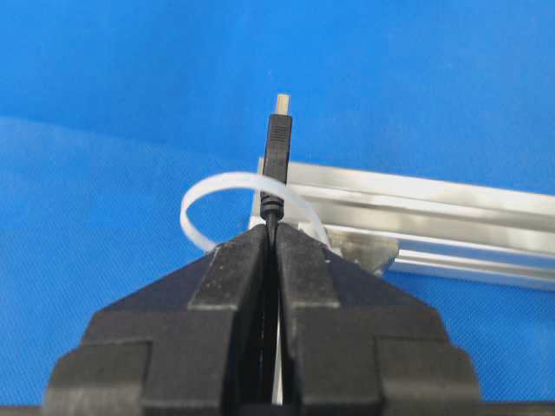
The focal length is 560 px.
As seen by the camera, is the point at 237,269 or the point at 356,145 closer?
the point at 237,269

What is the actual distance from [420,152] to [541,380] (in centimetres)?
11.1

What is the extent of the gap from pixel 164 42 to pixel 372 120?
0.378 feet

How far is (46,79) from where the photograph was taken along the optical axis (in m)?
0.275

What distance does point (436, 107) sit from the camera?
28.2 centimetres

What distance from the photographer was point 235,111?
272 mm

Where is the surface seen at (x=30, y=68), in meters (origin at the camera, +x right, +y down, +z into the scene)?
(-0.120, -0.073, 0.278)

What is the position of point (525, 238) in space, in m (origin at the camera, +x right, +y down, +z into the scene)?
(0.095, 0.009, 0.212)

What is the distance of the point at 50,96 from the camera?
0.884 feet

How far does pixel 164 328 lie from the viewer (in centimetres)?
8.6

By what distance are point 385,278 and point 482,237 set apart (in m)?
0.042

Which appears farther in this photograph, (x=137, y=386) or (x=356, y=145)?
(x=356, y=145)

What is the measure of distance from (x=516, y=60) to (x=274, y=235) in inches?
8.89

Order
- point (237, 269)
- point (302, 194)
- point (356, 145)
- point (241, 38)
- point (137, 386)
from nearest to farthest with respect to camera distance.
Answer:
point (137, 386) → point (237, 269) → point (302, 194) → point (356, 145) → point (241, 38)

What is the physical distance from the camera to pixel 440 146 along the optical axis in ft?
0.884

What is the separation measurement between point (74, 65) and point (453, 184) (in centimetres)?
19.1

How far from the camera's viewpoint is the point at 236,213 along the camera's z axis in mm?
241

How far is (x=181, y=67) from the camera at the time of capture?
0.936 ft

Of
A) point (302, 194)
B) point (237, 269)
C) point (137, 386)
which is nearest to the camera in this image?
point (137, 386)

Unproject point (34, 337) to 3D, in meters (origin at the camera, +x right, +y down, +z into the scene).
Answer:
(-0.088, 0.045, 0.208)

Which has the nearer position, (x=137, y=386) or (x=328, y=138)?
(x=137, y=386)

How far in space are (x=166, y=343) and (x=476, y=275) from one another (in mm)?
174

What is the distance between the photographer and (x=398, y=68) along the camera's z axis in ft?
0.969
